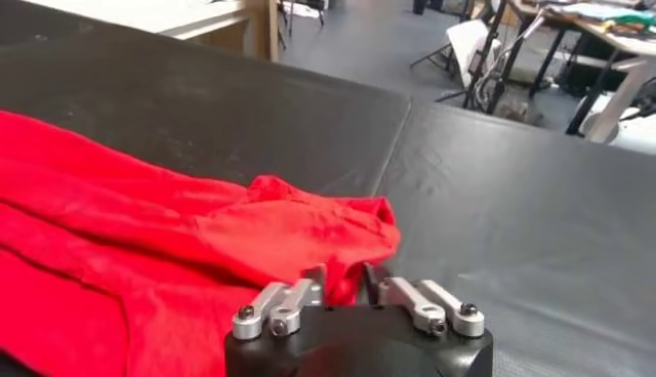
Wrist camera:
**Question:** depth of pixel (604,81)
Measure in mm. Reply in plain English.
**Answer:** From where the picture was taken, pixel (604,81) is about 1852 millimeters away.

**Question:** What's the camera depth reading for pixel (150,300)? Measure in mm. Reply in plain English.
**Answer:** Pixel (150,300) lies at roughly 224 millimeters from the camera.

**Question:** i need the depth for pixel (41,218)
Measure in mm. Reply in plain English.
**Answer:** Judging by eye, pixel (41,218) is 273 millimeters from the camera.

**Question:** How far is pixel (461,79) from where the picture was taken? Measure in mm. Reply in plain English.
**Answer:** Measured from the camera, pixel (461,79) is 3125 millimeters away.

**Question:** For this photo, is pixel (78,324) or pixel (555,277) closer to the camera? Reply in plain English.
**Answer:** Of pixel (78,324) and pixel (555,277), the camera is closer to pixel (78,324).

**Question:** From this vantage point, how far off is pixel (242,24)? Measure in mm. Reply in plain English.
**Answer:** Relative to the camera, pixel (242,24) sits at a depth of 1181 millimeters.

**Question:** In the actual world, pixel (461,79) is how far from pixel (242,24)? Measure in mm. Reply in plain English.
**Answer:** The distance of pixel (461,79) from pixel (242,24) is about 2522 millimeters.

